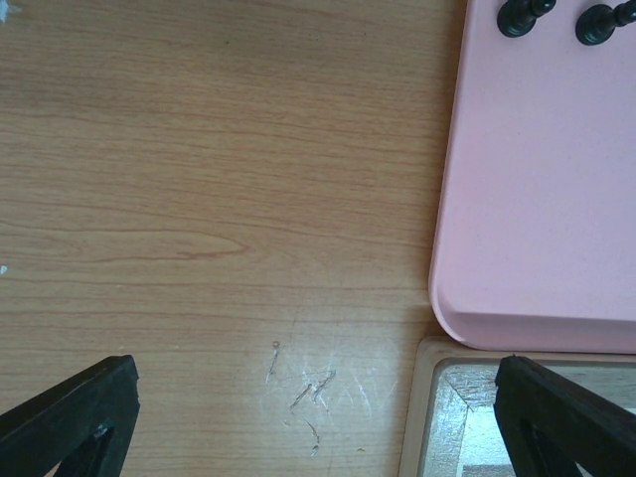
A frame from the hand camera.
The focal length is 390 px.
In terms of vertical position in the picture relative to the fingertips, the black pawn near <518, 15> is further up.
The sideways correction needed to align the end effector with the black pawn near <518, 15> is 0.082 meters right.
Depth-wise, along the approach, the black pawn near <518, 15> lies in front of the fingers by 0.111 meters.
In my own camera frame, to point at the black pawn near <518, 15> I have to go up.
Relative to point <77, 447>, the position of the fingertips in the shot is higher.
